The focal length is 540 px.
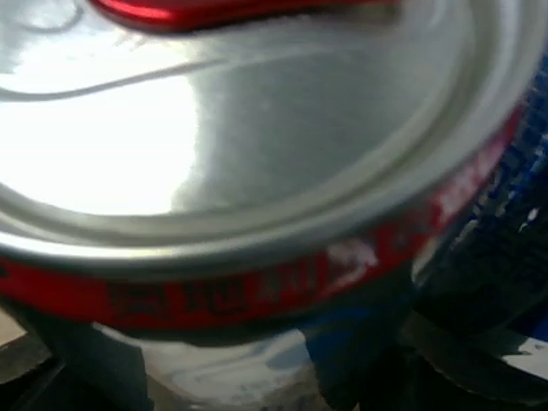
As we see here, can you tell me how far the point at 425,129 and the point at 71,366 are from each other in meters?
0.064

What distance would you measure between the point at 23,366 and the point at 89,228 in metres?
0.041

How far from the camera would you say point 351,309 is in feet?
0.206

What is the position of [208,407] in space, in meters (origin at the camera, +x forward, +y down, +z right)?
(0.077, 0.029, -0.009)

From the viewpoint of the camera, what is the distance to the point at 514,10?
63 mm

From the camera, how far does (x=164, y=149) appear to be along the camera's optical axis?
2.11 inches

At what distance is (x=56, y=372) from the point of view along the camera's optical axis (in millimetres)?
80

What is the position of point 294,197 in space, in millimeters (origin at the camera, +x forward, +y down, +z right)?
(52, -1, 2)

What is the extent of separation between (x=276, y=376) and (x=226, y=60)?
0.040m

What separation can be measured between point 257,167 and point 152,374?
0.033 m

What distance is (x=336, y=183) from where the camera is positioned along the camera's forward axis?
0.174 feet

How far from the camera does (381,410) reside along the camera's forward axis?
101 millimetres

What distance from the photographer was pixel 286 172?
5.3 centimetres

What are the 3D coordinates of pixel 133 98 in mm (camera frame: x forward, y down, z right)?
(56, -11, -15)

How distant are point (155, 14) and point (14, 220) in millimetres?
26

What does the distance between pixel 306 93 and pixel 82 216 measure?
0.084 ft

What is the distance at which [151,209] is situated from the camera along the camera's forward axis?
51mm

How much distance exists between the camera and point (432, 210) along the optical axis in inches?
2.19
